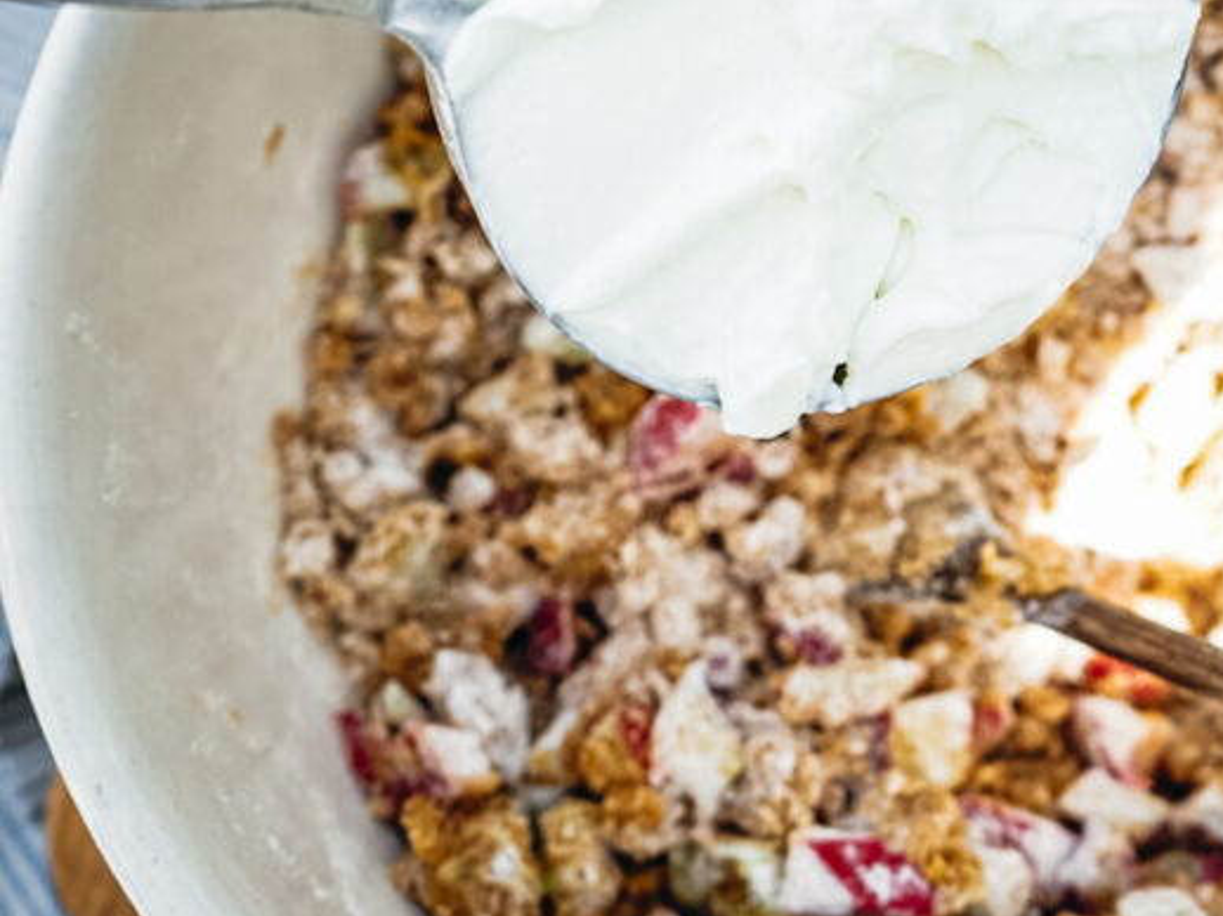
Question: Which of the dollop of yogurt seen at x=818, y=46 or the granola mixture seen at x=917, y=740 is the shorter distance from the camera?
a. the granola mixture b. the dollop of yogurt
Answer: b. the dollop of yogurt

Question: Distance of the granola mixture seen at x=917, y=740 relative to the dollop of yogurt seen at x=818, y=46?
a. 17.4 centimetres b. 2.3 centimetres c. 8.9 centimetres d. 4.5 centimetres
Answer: c. 8.9 centimetres

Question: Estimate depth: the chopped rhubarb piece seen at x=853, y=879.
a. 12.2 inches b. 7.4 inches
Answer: a. 12.2 inches

